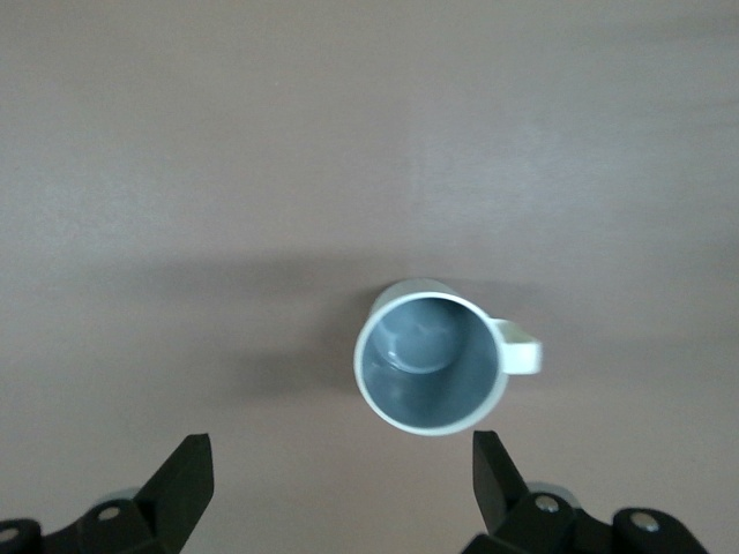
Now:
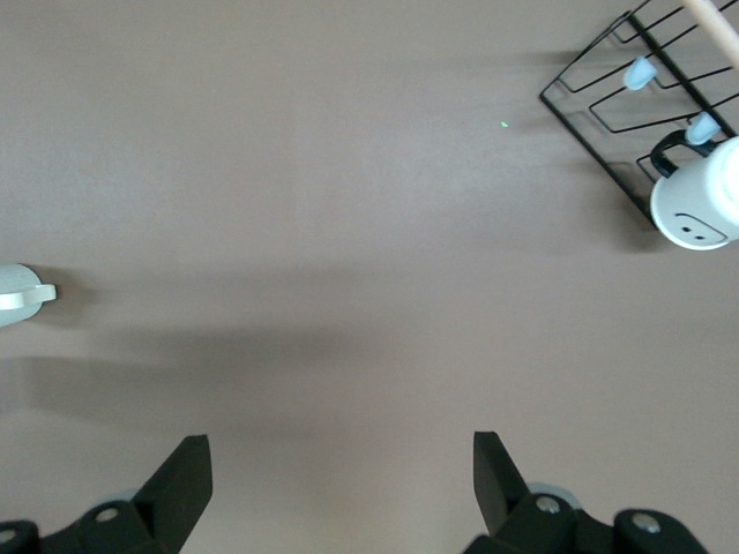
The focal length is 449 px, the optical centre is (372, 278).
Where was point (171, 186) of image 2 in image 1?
[198, 242]
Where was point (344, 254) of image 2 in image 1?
hidden
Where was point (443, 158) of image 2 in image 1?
[668, 195]
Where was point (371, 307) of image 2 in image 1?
[530, 443]
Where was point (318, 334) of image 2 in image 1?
[438, 484]
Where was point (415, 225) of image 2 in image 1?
[612, 309]
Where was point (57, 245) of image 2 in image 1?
[13, 336]
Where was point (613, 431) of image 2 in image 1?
out of view
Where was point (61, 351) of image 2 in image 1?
[17, 503]
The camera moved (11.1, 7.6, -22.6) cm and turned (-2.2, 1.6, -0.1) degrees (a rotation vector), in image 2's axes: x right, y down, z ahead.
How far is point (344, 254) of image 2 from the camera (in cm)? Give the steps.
Match in image 1: hidden, so can't triangulate
Depth ≈ 56.0 cm
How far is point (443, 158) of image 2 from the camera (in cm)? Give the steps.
Match in image 1: (668, 195)
Lens distortion: small
Without the rotation = (668, 195) rotated by (2.2, -1.6, 0.1) degrees = (653, 179)
Disparity in x = 653 - 443 = 210 px
Pixels from centre = 653 - 372 = 281 px
Depth = (focal length * move right - pixels from centre * move ahead) / disparity = (449 * 11.1 - 281 * (-22.6)) / 210 = (4983.9 - (-6350.6)) / 210 = 11334.5 / 210 = 54.0 cm
